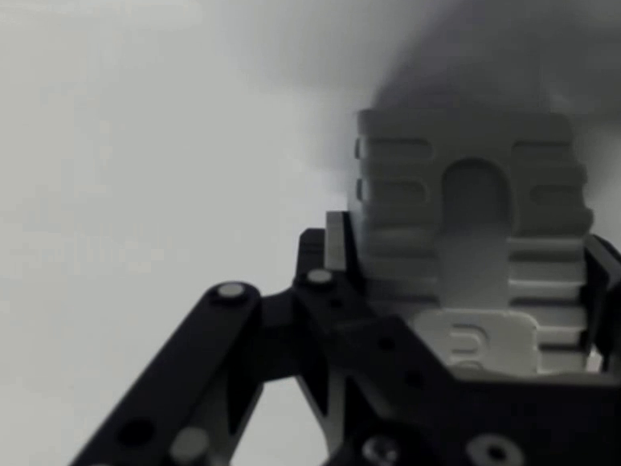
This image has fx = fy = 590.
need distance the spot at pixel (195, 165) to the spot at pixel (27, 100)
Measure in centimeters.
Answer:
6.2 centimeters
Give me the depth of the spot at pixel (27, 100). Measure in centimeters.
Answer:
20.3 centimeters
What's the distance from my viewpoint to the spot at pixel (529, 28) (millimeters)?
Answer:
177 millimeters
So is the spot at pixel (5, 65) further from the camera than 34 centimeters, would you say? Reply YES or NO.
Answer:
NO
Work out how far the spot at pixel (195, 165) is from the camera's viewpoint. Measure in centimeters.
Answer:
20.6 centimeters
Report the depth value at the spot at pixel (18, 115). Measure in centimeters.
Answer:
20.6 centimeters
